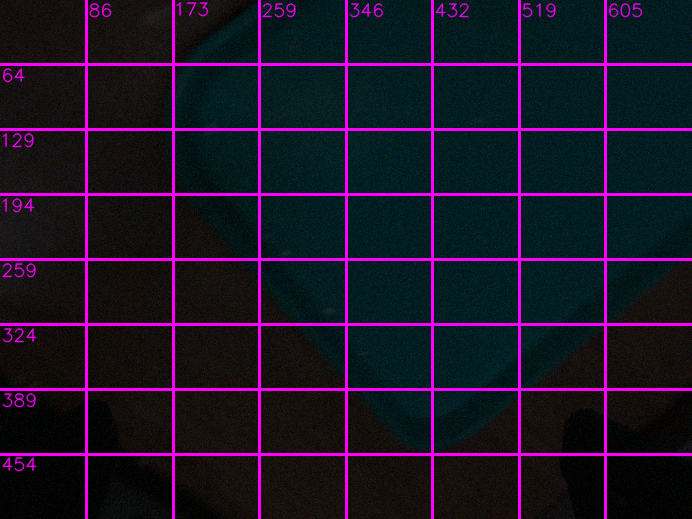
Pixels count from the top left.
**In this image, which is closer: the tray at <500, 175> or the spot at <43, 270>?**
spot at <43, 270>

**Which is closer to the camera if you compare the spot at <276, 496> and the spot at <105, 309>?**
spot at <105, 309>

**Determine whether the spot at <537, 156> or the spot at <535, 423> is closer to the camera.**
spot at <537, 156>

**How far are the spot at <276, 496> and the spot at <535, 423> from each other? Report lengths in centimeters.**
21.9

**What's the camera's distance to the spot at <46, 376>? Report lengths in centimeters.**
23.0

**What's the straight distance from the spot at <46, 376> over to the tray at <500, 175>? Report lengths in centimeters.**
26.9

